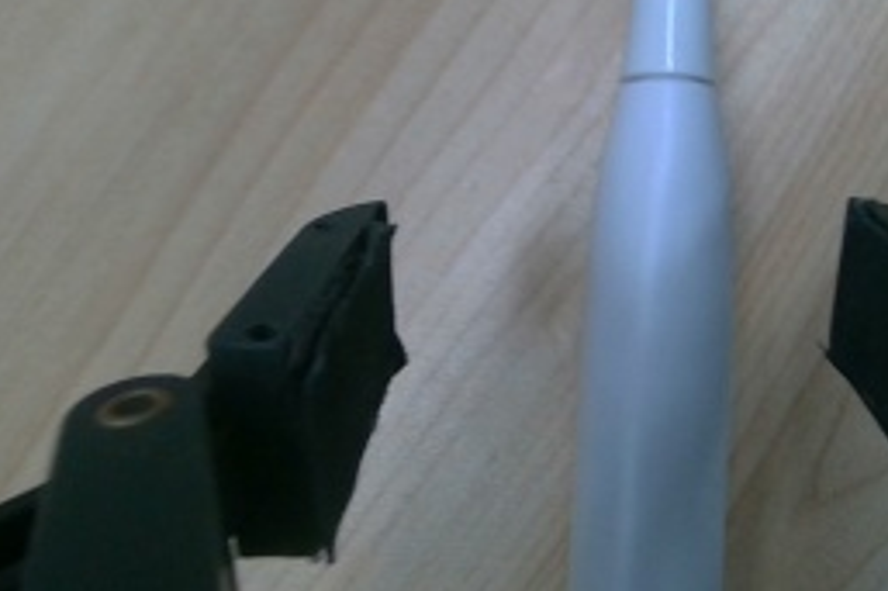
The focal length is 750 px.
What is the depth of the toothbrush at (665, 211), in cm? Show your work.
True span ≈ 2.1 cm
Opposite edges: (598, 208), (726, 215)
Span in pixels = √((726 - 598)² + (215 - 208)²) = 128 px
Distance from the camera = focal length × true span / span in pixels = 750 × 2.1 / 128 = 12.3 cm
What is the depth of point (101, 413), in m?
0.066
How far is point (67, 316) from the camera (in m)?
0.162
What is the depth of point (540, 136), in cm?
14.2
